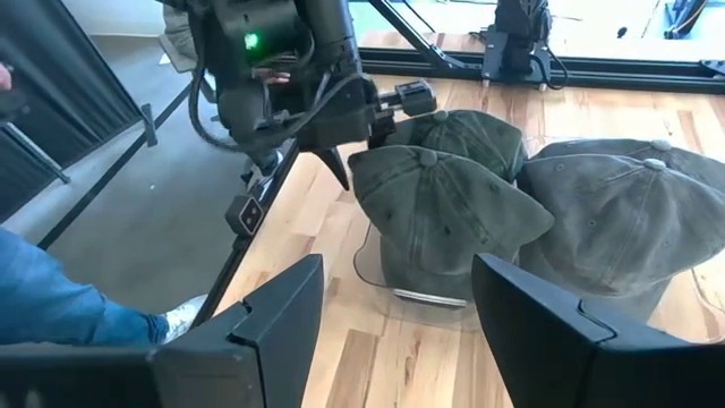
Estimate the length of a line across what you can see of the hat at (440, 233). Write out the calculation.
Physical size: about 13.7 cm
Edge pixels: (427, 293), (458, 156)
Size in the image = sqrt((458 - 427)^2 + (293 - 156)^2) = 140 px
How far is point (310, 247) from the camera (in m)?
0.530
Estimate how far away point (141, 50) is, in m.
3.000
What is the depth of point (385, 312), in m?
0.458
